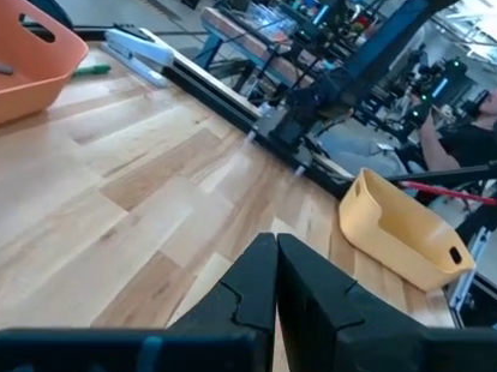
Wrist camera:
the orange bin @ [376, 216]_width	19.9 centimeters.
